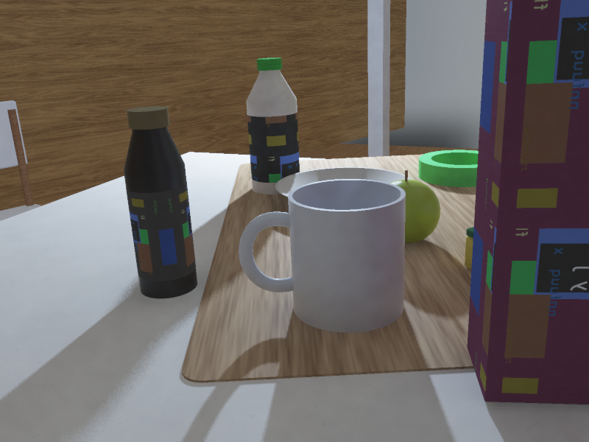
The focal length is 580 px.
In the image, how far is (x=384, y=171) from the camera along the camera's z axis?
2.341ft

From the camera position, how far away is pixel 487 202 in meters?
0.304

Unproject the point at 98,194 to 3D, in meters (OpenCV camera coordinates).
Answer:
(-0.259, -0.034, 0.767)

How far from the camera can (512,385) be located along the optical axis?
12.15 inches

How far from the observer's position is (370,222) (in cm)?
36.9

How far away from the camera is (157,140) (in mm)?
429

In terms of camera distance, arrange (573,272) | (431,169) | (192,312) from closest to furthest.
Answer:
(573,272), (192,312), (431,169)

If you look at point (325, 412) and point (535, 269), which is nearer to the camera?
point (535, 269)

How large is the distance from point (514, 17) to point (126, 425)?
10.93 inches

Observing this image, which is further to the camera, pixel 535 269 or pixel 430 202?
pixel 430 202

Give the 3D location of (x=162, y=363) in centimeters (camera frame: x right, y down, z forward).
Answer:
(-8.4, 9.0, 36.8)

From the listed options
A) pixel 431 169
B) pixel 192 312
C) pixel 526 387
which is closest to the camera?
pixel 526 387

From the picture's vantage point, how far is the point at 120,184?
0.815 metres

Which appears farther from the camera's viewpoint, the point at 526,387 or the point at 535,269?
the point at 526,387

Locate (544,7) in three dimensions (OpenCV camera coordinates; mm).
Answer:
(107, -91, 249)

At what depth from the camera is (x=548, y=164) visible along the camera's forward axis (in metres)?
0.270

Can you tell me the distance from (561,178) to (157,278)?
0.989 ft

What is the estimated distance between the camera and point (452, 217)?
1.998 ft

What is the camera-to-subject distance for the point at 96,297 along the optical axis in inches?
18.30

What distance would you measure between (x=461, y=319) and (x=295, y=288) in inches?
4.59

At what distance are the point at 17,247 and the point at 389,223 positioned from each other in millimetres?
401

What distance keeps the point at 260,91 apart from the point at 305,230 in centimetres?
35.5

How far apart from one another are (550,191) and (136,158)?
0.285 meters
